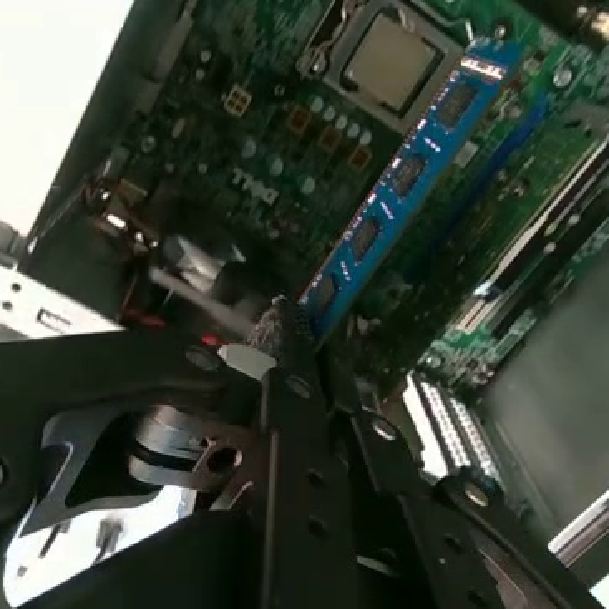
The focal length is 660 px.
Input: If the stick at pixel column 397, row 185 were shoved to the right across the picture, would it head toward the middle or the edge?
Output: the edge
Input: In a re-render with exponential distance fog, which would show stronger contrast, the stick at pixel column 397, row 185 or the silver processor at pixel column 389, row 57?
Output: the stick
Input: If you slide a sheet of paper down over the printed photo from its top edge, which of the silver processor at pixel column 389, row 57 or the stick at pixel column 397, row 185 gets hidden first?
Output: the silver processor
